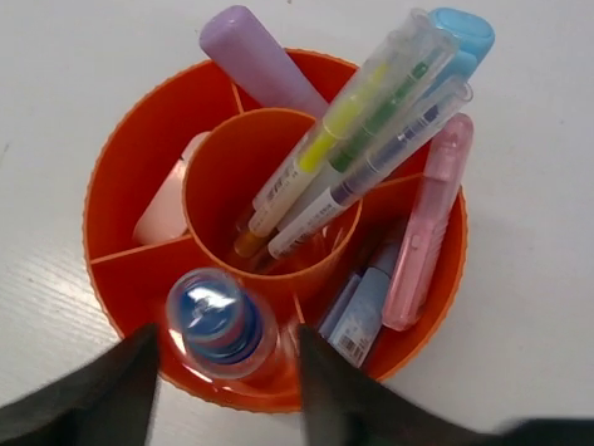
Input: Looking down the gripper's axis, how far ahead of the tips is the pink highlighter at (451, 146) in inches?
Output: ~2.5 inches.
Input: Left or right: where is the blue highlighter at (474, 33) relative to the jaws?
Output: Right.
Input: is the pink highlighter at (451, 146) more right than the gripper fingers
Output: Yes.
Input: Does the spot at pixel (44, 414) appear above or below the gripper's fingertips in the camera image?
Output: Below.
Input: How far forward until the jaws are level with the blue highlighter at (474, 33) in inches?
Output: ~2.7 inches.
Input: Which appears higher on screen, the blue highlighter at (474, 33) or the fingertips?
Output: The blue highlighter at (474, 33).
